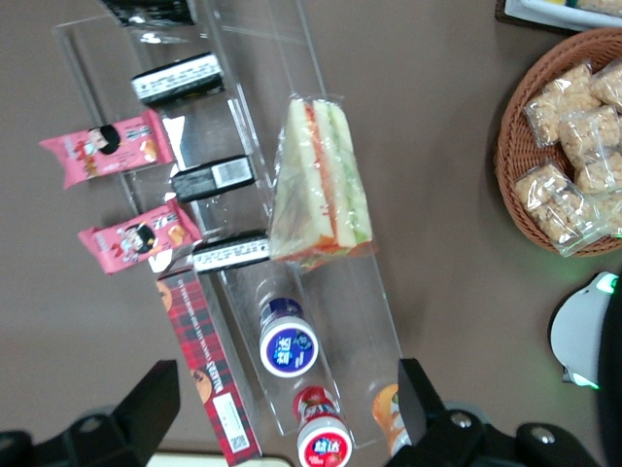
**What's the distance from my viewpoint to the point at x=408, y=204? No need to be exact. Tell me briefly.**
Along the camera's viewing axis, the point at x=408, y=204 is 52 cm out.

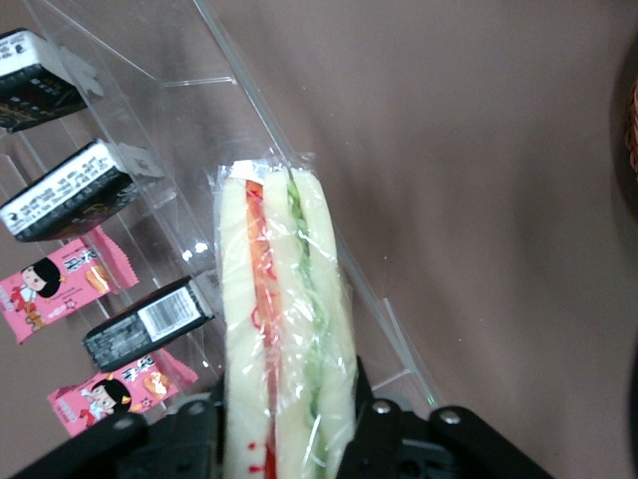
**What's the distance from my viewpoint to the point at x=377, y=408? No need to be exact. Tell me briefly.**
Along the camera's viewing axis, the point at x=377, y=408 is 11 cm out.

